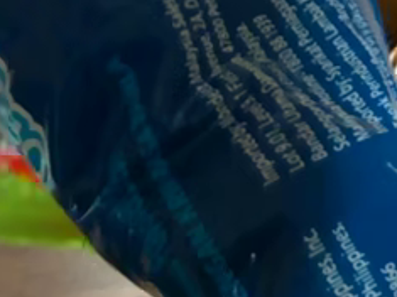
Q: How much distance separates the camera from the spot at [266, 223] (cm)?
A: ~6.4cm
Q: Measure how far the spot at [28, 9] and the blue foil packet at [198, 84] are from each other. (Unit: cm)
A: ~3.7cm
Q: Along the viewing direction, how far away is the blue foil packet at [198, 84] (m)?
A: ~0.073m
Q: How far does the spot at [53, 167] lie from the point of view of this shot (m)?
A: ~0.087m
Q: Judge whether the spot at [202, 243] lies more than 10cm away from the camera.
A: no
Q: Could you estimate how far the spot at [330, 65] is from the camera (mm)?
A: ~72mm
